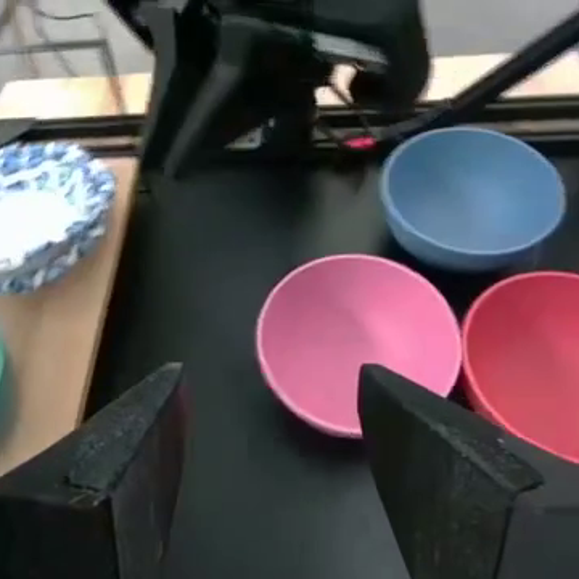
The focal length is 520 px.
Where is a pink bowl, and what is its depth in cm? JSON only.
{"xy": [356, 312], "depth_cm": 45.1}
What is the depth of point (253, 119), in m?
0.248
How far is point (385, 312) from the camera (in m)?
0.440
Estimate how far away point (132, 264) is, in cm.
54.2
